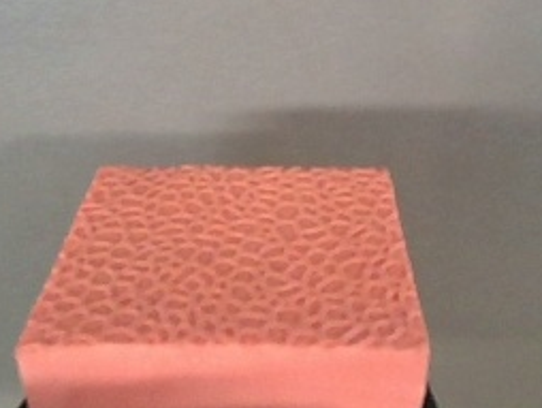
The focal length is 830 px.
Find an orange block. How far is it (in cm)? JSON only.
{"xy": [225, 349], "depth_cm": 11.7}
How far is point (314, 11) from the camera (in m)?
0.22
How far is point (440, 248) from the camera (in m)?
0.23
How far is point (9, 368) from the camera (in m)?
0.24
